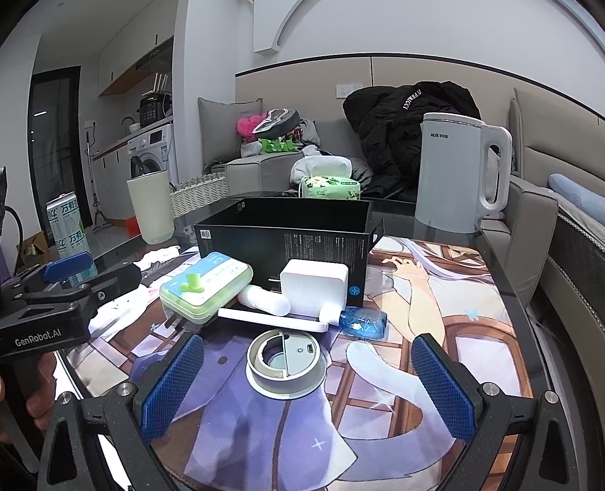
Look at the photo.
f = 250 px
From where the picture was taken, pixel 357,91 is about 1.165 metres away.
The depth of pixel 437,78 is 1.098 metres.
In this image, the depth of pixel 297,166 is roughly 1.246 metres.
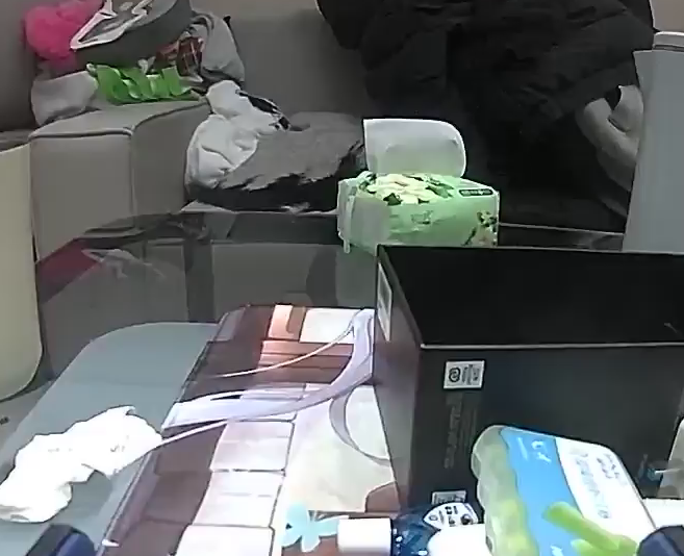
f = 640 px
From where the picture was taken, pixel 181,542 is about 0.210 metres away.
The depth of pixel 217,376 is 0.335 metres.
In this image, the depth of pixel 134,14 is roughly 1.319 metres.
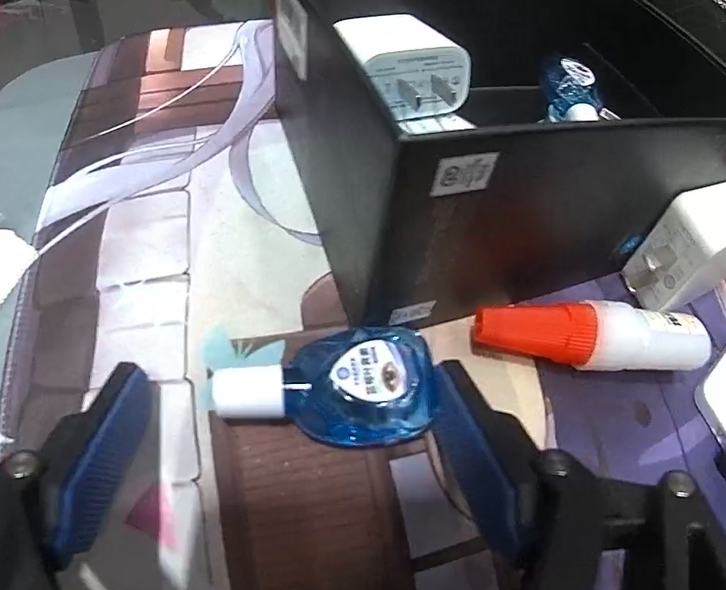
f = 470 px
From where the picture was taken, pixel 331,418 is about 0.113 metres away.
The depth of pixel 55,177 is 0.157 metres.
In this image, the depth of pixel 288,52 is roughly 0.141 metres.
